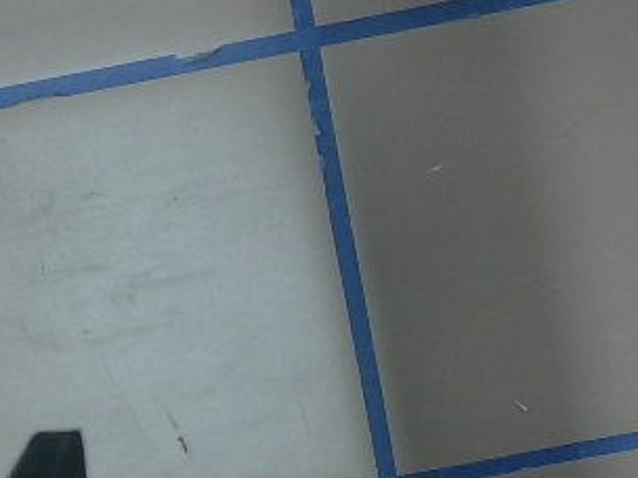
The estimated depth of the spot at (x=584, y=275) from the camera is 20 inches.
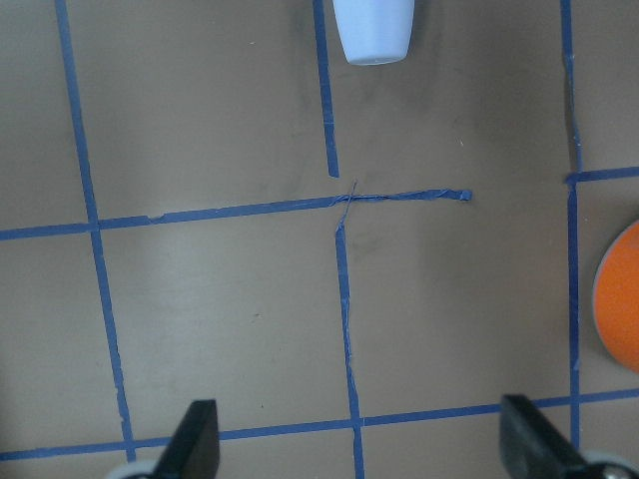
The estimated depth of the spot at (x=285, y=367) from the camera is 19 inches.
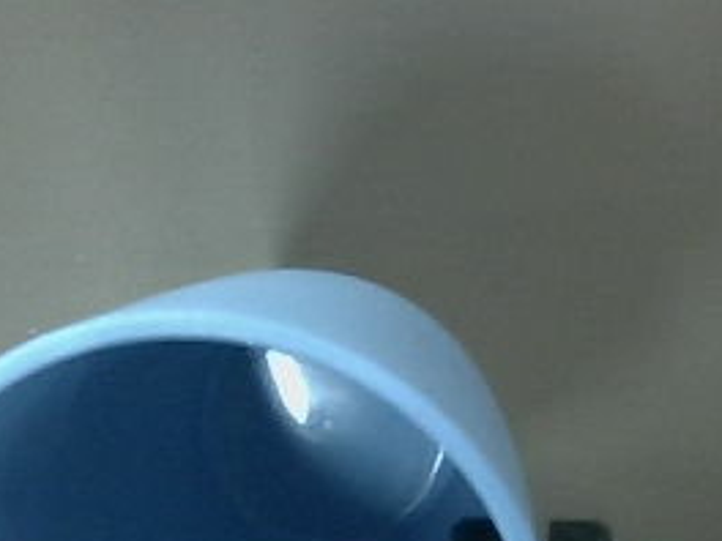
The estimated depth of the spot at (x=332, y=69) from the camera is 11 inches.
